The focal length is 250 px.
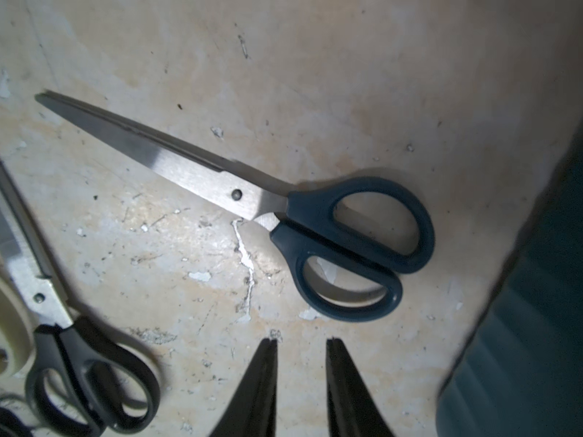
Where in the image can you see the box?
[560,303]

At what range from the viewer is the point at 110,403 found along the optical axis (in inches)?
5.65

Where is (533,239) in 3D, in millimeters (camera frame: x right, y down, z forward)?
(116, 9, 115)

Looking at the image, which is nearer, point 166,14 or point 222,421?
point 222,421

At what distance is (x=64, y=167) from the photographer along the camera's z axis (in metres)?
0.105

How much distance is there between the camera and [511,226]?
11.8 cm

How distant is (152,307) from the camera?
0.429 feet

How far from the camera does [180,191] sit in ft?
0.358

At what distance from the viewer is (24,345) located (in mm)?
132

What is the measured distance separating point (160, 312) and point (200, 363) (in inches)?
1.51

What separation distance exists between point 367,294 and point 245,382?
0.079 m

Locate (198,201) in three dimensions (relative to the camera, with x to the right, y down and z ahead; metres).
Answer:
(-0.041, -0.007, 0.111)

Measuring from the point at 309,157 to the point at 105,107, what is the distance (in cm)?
8.3

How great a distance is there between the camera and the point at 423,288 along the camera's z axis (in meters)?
0.130

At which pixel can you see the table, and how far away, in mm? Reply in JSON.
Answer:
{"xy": [353, 75], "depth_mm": 94}

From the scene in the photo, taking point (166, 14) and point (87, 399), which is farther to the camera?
point (87, 399)

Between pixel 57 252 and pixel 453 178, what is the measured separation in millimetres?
188

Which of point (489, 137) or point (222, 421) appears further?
point (489, 137)

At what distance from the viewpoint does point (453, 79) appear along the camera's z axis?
0.313 feet
